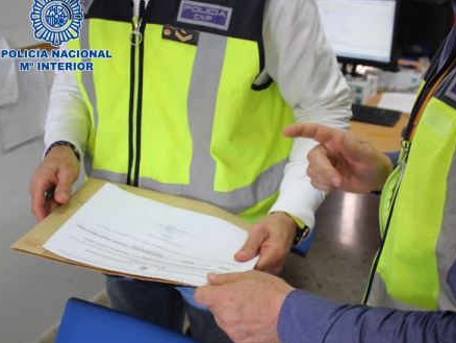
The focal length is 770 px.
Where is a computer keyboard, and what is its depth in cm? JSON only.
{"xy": [374, 115], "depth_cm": 388.3}
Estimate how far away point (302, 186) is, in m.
2.183
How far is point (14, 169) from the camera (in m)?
3.034
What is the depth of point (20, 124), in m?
2.982
